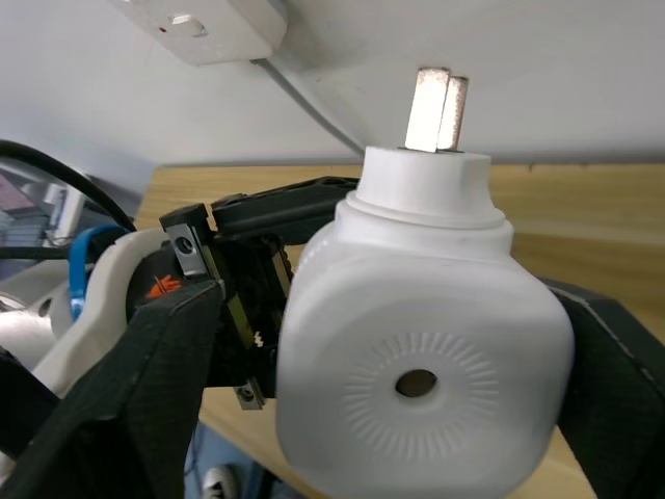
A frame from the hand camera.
distance camera to the heater near [415, 364] (cm)	7
distance from the surface at [600, 246] to the heater near [415, 364] (cm)	26
depth to the surface at [317, 164] (cm)	45
depth excess of the surface at [600, 246] over the surface at [356, 298] (cm)	20
camera depth of the surface at [629, 166] (cm)	27
closer one (the surface at [347, 116], the surface at [506, 313])	surface at [506, 313]
